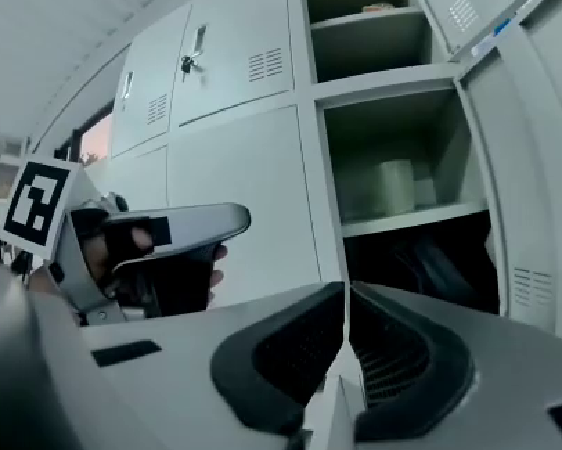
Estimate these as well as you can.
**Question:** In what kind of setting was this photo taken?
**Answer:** The photo was taken indoors.

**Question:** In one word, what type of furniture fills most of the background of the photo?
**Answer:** Lockers

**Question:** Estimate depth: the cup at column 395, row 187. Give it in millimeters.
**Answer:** 332 mm.

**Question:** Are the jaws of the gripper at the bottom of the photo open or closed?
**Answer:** The jaws of the gripper are closed, or very nearly so.

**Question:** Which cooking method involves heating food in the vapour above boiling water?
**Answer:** Steaming

